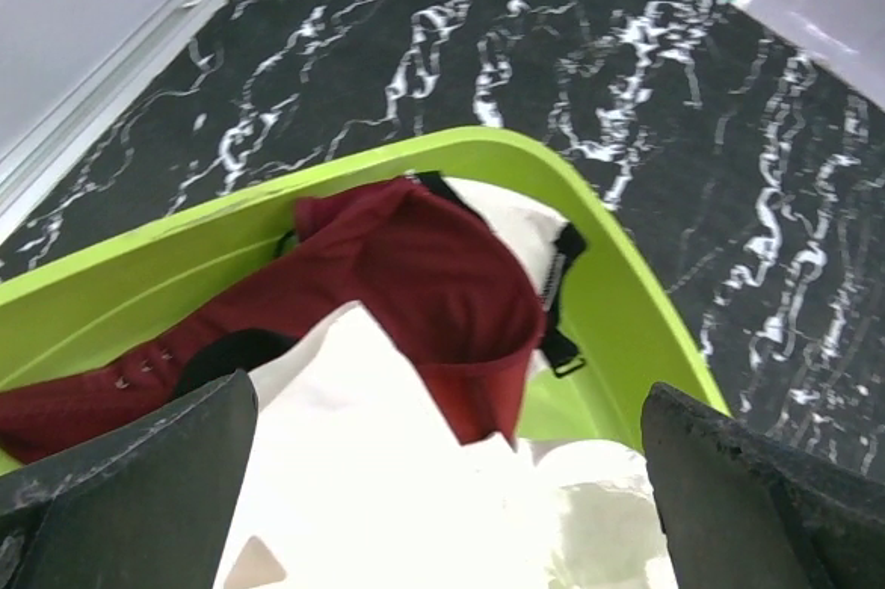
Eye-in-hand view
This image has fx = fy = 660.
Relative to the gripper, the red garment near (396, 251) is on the left.
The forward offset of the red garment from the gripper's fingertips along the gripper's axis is 13.2 centimeters.
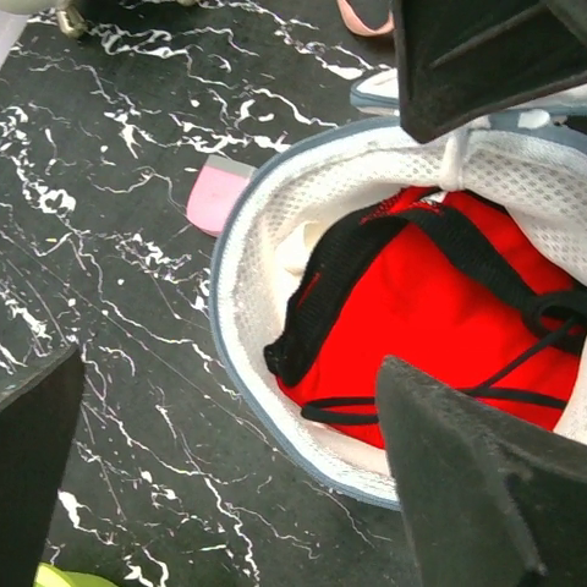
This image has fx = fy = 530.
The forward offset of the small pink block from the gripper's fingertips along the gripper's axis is 21.8 centimeters.
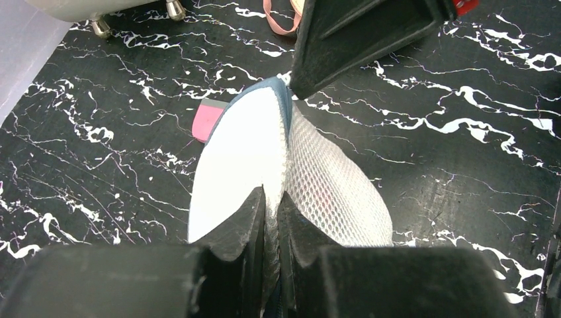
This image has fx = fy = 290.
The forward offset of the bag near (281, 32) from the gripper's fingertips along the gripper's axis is 29.4 centimeters.
